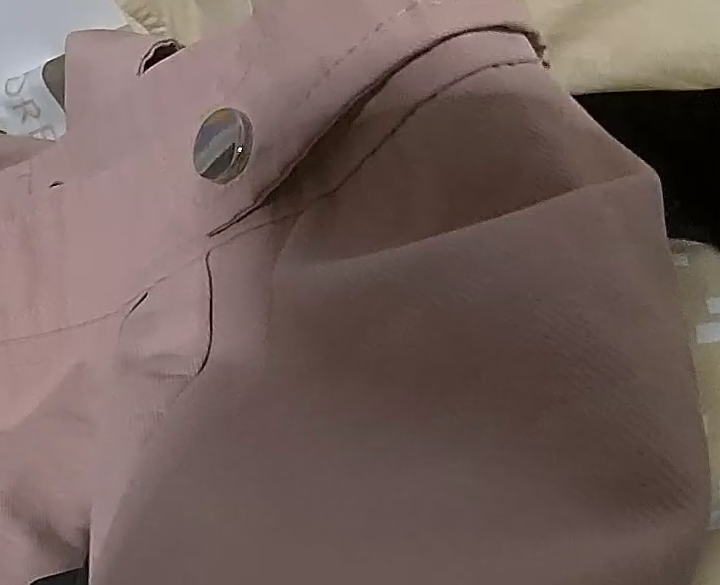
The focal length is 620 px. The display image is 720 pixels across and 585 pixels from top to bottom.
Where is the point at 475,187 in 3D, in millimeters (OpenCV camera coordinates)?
(17, -15, 90)

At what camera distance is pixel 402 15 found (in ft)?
0.300

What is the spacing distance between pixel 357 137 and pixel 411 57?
0.018 metres

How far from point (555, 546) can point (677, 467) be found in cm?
1.8

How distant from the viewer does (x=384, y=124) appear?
0.099 meters

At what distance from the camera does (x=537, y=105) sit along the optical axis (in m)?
0.084

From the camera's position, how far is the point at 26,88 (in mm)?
296

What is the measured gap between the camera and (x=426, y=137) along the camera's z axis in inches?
3.74

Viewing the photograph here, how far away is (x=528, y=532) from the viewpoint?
0.216 ft

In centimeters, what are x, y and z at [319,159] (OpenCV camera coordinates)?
(-0.7, -2.4, 11.0)

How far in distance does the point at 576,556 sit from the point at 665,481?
1.4 centimetres

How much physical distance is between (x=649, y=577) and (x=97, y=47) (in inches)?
7.66

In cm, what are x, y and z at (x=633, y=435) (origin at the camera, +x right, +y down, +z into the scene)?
(3.3, 1.5, 6.7)

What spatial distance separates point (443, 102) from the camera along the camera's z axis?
0.303 ft

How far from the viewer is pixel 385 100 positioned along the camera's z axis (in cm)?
9.8

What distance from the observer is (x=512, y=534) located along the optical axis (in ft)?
0.217

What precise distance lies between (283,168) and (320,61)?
0.022 metres
